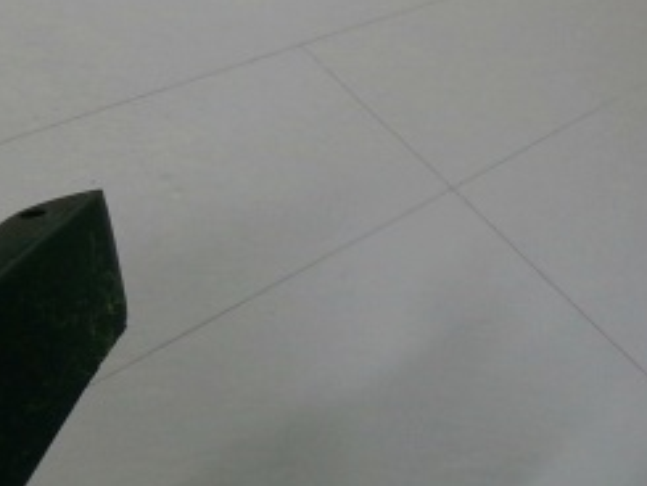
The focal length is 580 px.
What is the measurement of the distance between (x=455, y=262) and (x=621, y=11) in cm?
19.2

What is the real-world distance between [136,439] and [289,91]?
0.445 feet

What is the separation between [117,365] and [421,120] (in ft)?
0.446

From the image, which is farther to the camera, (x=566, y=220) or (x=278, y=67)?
(x=278, y=67)

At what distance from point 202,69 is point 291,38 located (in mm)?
42

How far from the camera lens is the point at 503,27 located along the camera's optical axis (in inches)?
10.17

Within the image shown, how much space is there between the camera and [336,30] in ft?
0.809

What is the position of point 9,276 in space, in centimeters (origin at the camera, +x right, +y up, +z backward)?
(-3.5, -0.4, -6.7)

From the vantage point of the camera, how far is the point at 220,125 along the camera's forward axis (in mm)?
205

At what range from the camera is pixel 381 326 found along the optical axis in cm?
16.1

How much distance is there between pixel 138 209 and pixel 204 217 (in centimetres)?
2.0

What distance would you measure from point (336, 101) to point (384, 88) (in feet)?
0.070

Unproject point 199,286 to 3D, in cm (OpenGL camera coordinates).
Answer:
(-3.5, -1.2, -16.5)

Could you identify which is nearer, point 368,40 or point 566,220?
point 566,220

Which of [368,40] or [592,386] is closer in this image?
[592,386]

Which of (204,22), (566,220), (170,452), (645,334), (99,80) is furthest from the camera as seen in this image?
(204,22)

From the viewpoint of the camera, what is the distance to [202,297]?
163mm

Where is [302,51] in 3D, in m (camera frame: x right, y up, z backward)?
(-0.008, 0.077, -0.235)

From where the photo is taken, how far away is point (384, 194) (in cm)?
19.2

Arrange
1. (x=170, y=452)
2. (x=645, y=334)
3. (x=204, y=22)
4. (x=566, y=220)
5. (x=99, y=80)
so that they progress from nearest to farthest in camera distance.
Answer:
(x=170, y=452), (x=645, y=334), (x=566, y=220), (x=99, y=80), (x=204, y=22)

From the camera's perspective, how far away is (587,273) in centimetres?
17.8

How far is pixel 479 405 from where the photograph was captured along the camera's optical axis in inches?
5.85

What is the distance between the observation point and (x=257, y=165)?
0.195 metres
